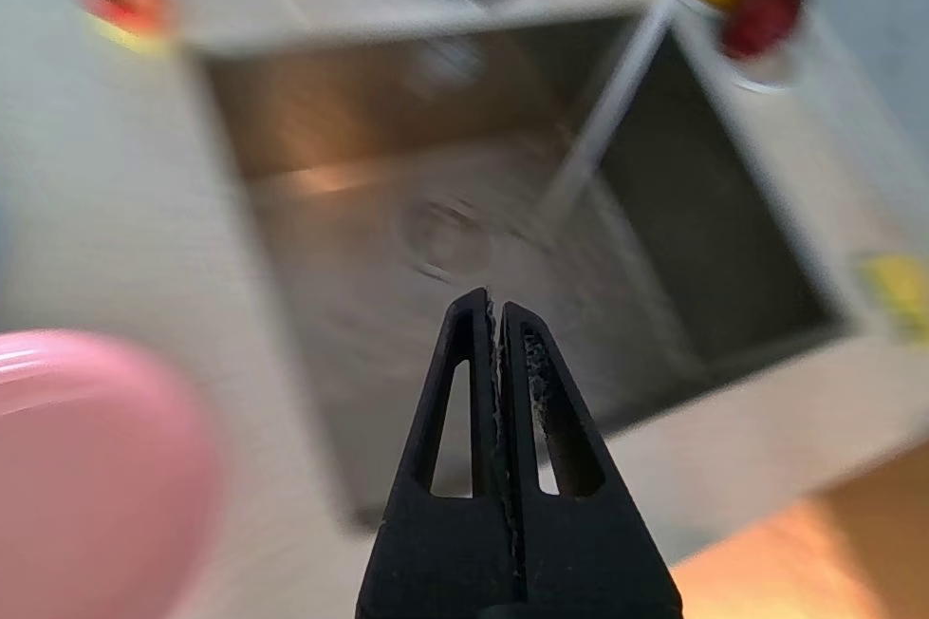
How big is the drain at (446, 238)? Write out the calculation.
Actual size ≈ 10.3 cm
Edges: (429, 200), (463, 276)
Size in pixels = √((463 - 429)² + (276 - 200)²) = 83 px
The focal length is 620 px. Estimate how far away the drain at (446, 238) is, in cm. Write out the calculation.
Depth = focal length · actual size / size in pixels = 620 · 10.3 / 83 = 76.9 cm
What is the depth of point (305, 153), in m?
0.642
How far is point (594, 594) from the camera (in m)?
0.073
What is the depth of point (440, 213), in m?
0.745
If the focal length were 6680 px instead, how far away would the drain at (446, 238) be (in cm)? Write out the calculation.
Depth = focal length · actual size / size in pixels = 6680 · 10.3 / 83 = 829.0 cm
